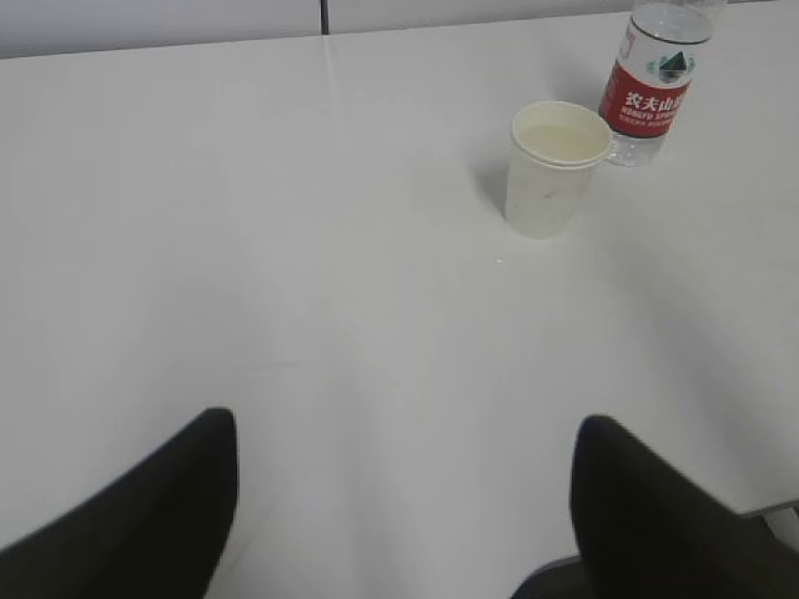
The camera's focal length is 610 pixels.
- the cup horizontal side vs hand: right
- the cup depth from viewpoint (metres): 0.421
